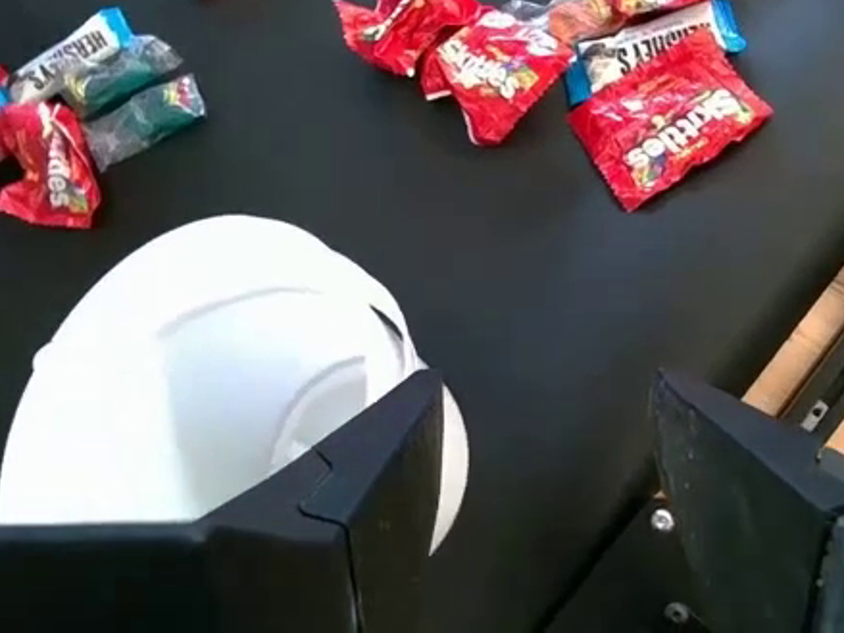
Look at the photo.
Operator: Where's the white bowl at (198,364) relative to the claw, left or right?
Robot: Left
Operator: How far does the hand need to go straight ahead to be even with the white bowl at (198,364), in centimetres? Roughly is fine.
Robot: 14 cm
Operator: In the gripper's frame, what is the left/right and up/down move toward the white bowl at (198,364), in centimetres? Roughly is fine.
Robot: 14 cm left, 7 cm down
